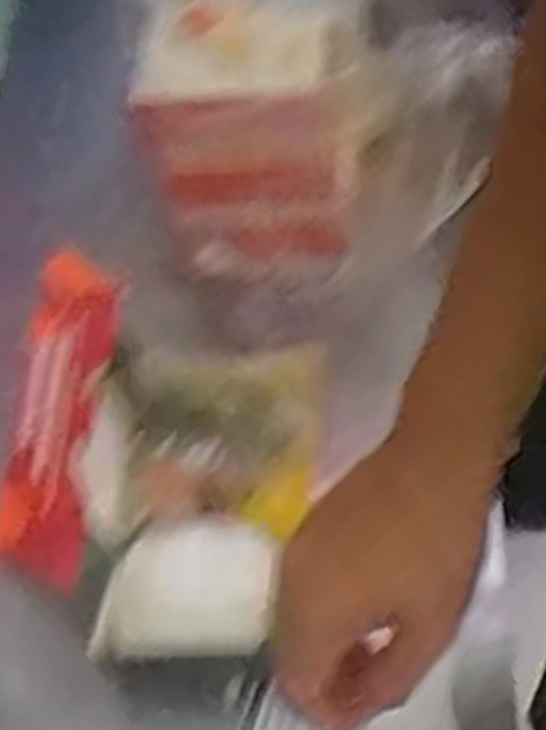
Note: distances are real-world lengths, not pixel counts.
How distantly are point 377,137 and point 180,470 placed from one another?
0.221 m

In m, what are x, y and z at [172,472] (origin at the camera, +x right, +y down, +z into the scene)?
(-0.055, 0.058, 0.717)

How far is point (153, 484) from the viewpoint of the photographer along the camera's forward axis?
0.714m

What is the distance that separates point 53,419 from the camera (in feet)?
2.065

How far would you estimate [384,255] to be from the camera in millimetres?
784

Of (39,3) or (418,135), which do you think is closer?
(418,135)

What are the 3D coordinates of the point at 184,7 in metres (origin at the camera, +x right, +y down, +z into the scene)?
(-0.053, -0.214, 0.749)

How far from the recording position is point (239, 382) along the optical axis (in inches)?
29.61

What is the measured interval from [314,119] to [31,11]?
342mm

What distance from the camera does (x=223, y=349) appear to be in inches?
32.79

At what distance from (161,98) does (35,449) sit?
0.219 meters

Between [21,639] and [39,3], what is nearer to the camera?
[21,639]

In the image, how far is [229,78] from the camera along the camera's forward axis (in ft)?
2.356

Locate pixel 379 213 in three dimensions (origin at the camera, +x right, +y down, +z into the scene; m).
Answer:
(0.065, -0.093, 0.768)

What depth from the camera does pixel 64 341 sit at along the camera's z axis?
0.652 meters

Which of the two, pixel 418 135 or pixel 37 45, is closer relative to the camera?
pixel 418 135

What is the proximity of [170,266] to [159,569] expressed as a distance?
0.196 meters

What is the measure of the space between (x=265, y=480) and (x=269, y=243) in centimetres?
14.4

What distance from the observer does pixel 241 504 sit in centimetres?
72.2

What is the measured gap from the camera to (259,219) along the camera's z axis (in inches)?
29.86

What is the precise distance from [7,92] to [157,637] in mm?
471
